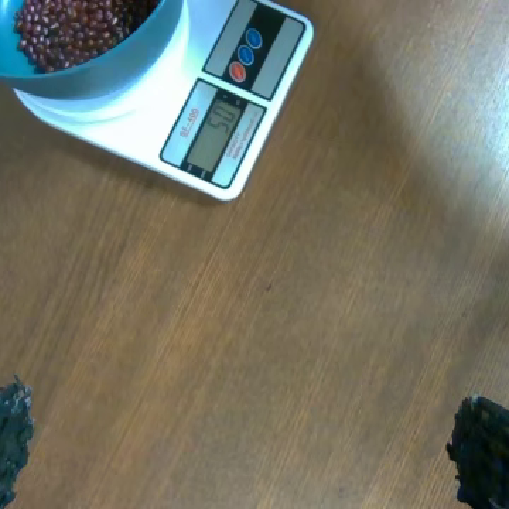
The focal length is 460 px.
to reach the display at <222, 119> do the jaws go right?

No

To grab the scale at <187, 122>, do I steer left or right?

Left

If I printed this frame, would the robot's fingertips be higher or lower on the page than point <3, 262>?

Lower

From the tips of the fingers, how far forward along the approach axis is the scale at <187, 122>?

26.9cm

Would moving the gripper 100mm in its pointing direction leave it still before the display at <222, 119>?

Yes

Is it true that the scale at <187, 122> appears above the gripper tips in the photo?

Yes

